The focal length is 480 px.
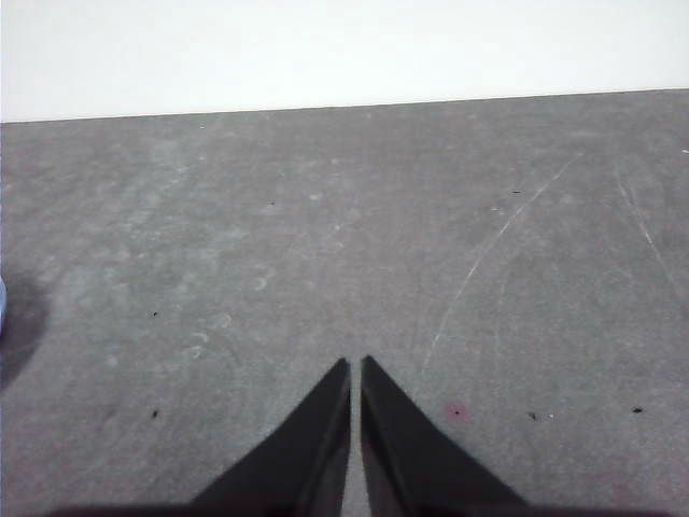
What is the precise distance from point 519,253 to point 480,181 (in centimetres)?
13.1

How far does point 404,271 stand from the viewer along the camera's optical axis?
0.36 meters

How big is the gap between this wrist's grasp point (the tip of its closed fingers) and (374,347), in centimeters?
17.2

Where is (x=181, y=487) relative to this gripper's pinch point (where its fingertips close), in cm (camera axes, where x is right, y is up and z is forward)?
(-7.9, -7.5, 9.9)

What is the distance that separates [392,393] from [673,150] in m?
0.55

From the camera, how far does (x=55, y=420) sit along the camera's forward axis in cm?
25.6

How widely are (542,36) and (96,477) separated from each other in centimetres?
68.9

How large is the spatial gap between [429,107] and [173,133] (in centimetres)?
34.8

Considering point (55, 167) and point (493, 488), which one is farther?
point (55, 167)

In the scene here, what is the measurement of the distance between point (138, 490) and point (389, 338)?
0.15m

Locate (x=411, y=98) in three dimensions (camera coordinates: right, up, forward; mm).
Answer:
(84, 227, 697)

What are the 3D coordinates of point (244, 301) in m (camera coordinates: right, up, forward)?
(-0.075, -0.030, 0.336)

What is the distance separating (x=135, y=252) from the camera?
39.5 centimetres

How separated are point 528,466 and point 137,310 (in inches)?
10.15

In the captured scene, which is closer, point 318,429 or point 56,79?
point 318,429

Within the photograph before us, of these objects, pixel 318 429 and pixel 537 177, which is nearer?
pixel 318 429

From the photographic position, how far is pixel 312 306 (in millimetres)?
328

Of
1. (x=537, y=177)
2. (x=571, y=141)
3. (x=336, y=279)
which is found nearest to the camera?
(x=336, y=279)

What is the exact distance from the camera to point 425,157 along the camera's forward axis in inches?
21.07

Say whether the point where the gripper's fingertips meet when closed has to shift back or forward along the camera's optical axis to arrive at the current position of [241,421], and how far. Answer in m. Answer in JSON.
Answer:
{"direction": "forward", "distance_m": 0.129}

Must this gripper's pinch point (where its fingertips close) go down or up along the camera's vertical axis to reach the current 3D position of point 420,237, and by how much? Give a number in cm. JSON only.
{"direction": "up", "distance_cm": 4.6}

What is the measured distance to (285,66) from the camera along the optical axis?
671 millimetres

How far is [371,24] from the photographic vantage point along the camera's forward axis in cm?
64.2

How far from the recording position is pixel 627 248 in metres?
0.37

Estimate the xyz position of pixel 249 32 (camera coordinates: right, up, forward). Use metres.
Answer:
(-0.138, 0.298, 0.647)

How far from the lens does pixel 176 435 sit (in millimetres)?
246

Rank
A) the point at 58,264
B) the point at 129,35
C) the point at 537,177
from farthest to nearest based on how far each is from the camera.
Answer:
the point at 129,35
the point at 537,177
the point at 58,264
